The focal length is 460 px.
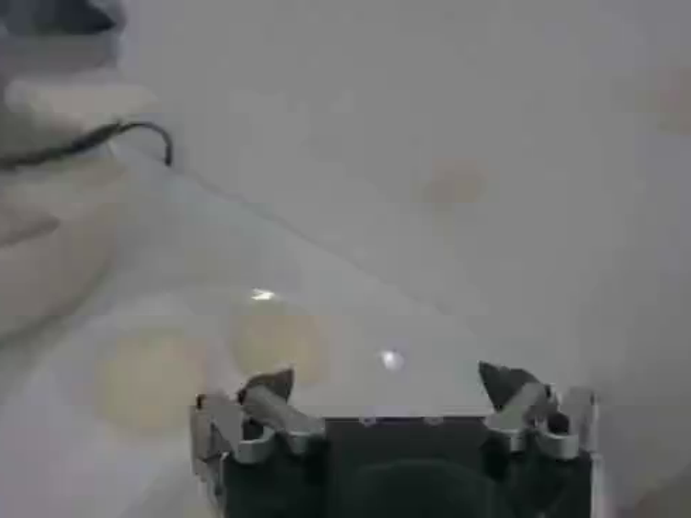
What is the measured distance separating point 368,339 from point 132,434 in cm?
25.4

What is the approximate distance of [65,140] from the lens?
1.013ft

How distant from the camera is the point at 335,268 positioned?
60.2cm

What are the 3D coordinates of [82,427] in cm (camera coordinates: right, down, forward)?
(-17.5, 11.2, 31.0)

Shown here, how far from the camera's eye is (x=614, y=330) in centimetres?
50.0

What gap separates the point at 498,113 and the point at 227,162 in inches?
14.10

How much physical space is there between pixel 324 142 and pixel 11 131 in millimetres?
337

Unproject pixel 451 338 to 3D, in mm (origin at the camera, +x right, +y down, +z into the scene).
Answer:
(134, 101, 574)

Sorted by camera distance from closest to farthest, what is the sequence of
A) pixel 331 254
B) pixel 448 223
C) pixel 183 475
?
pixel 183 475, pixel 448 223, pixel 331 254

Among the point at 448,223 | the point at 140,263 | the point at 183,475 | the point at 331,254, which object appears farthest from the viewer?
the point at 331,254

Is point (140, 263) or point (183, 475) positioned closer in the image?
point (183, 475)

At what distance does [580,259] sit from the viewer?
0.49 m

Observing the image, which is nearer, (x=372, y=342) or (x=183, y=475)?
(x=183, y=475)

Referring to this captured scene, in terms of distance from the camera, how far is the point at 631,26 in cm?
40.2

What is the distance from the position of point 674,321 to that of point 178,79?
2.184 ft

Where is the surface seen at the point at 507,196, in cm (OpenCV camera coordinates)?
(17.9, -6.9, 49.8)

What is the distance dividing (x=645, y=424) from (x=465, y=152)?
1.267ft

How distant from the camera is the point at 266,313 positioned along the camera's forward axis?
474mm

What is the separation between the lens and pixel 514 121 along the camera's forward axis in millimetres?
469

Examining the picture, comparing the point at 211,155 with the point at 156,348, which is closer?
the point at 156,348

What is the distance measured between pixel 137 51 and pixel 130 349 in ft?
1.46

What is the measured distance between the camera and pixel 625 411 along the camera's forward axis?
20.71 inches

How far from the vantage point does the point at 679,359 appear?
1.580 ft
